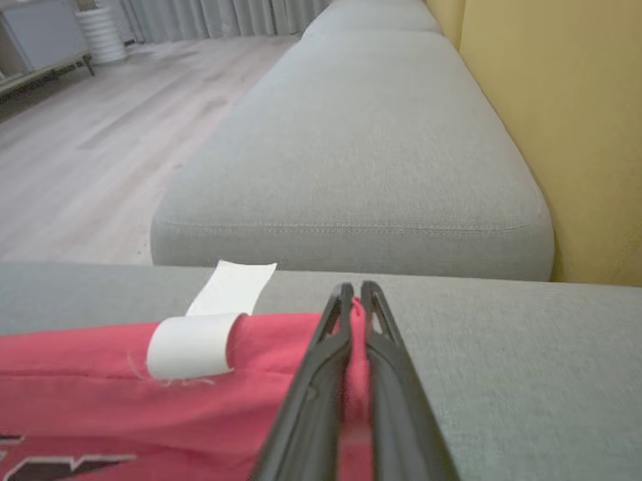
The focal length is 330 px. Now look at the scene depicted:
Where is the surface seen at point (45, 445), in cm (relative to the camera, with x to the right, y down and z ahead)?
(-14.7, 10.9, 17.5)

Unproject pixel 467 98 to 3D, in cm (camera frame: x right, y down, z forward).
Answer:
(28.4, -27.6, 63.7)

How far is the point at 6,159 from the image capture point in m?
1.549

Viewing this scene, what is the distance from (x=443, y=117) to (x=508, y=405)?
49.7cm

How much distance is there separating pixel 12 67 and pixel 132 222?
186.4cm

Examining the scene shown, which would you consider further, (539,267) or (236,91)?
(236,91)

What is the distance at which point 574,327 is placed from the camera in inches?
9.00

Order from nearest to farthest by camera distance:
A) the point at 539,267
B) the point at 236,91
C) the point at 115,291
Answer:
the point at 115,291, the point at 539,267, the point at 236,91

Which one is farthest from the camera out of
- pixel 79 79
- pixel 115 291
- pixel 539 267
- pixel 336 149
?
pixel 79 79

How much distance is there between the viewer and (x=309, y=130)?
0.539 m

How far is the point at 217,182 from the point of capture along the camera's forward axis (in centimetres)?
47.2

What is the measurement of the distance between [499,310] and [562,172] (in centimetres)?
28.7

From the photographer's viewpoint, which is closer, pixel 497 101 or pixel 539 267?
pixel 539 267

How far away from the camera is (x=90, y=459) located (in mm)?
169

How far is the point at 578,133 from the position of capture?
391mm

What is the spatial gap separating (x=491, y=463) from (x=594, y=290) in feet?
0.670

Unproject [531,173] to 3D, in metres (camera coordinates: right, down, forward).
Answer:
(0.332, -0.107, 0.498)

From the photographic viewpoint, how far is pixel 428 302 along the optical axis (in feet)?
0.865

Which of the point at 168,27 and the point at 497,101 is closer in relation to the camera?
the point at 497,101

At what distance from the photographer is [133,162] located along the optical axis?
4.543 ft

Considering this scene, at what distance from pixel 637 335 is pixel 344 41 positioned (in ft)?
3.493

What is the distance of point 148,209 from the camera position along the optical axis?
1109mm

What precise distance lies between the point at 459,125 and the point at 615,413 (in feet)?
1.541
